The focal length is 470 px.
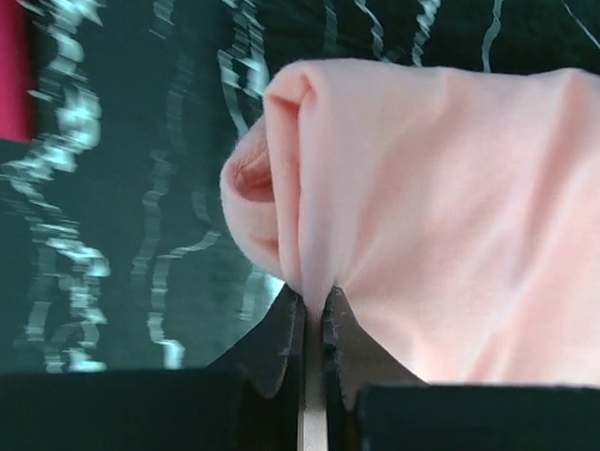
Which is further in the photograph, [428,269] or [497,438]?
[428,269]

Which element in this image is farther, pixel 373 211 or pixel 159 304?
pixel 159 304

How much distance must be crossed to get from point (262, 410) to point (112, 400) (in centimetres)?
1.4

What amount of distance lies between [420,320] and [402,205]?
4.3cm

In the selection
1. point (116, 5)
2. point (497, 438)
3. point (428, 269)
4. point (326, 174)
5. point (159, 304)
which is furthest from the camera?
point (159, 304)

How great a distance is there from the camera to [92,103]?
22.4 cm

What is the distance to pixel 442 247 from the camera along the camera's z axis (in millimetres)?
159

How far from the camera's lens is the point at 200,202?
225mm

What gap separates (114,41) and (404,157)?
5.83 inches

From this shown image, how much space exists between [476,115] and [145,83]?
0.15 m

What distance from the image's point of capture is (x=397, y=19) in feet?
0.61

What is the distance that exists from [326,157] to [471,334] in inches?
3.68

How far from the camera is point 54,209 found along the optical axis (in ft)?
0.80

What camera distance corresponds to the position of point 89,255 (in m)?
0.25

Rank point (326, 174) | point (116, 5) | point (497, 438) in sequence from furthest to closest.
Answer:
point (116, 5)
point (326, 174)
point (497, 438)

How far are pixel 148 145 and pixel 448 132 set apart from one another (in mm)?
140

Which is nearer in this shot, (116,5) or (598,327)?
(598,327)

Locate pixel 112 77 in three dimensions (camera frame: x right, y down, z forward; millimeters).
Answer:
(-85, -68, 219)

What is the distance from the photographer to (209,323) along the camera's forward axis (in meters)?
0.24

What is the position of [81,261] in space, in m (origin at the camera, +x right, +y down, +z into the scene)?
(-0.114, 0.019, 0.248)

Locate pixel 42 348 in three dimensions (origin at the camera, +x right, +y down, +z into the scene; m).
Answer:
(-0.147, 0.070, 0.270)

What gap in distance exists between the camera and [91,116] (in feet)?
0.74

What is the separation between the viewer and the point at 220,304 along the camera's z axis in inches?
9.35
